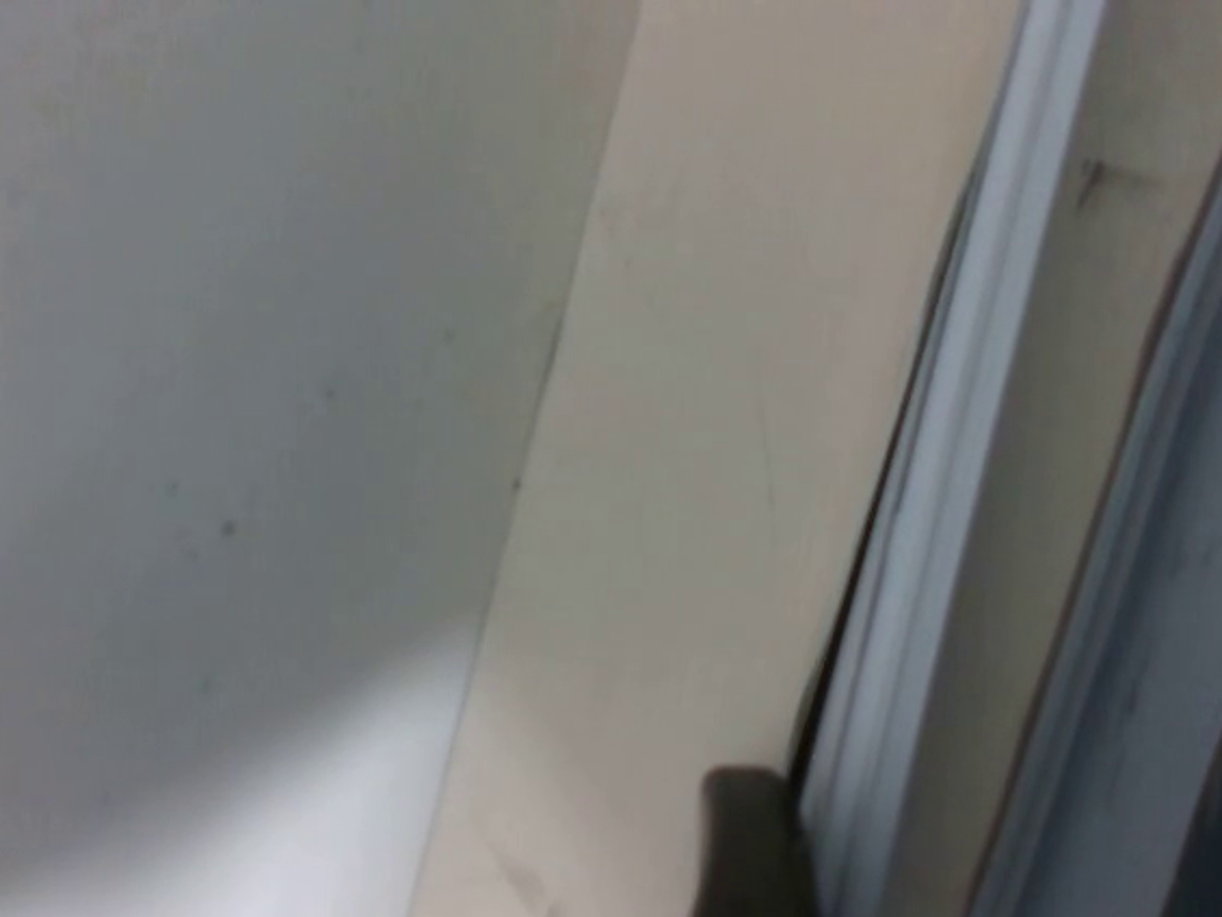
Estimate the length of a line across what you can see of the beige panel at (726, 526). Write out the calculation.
True size ≈ 3.5 cm
Opposite edges: (526, 475), (851, 558)
Size in the image = √((851 - 526)² + (558 - 475)²) = 335 px
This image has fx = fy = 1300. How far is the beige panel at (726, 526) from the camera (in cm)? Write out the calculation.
Distance = focal length × true size / size in the image = 1300 × 3.5 / 335 = 13.6 cm
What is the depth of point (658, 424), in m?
0.131
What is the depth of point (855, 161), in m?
0.121
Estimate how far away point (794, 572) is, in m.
0.125
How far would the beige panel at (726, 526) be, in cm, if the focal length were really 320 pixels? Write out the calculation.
Distance = focal length × true size / size in the image = 320 × 3.5 / 335 = 3.3 cm
